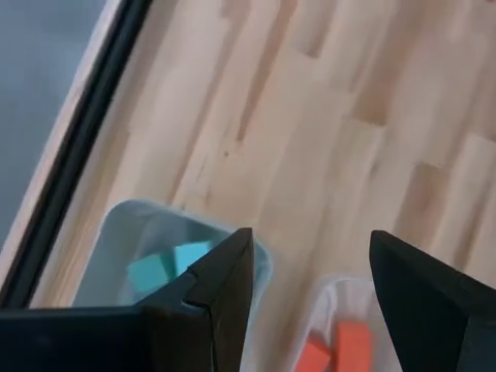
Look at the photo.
[request] Are my finger tips less than 44 cm off from the red-orange cube at pixel (352, 332)? (yes/no)
[reply] yes
